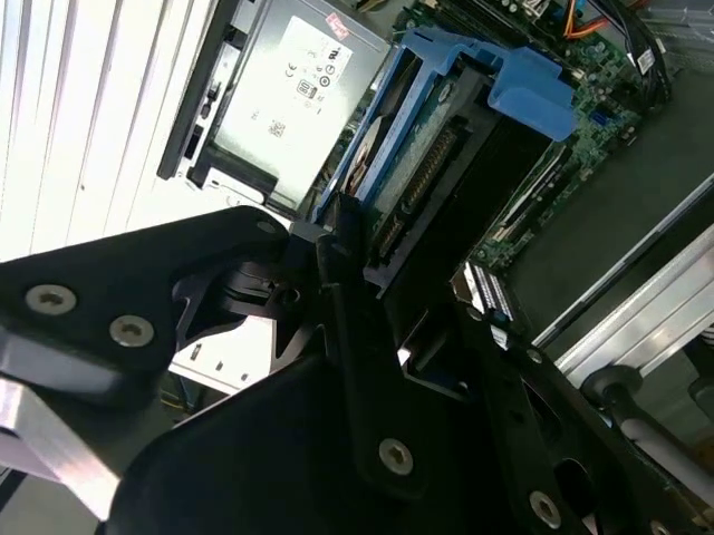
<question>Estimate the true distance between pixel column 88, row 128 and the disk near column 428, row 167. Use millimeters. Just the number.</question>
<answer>497</answer>
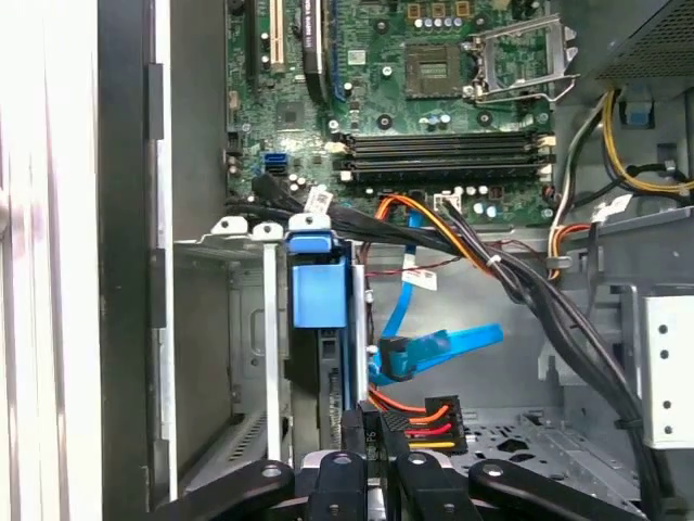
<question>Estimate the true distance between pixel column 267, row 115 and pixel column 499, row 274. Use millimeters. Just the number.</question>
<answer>205</answer>
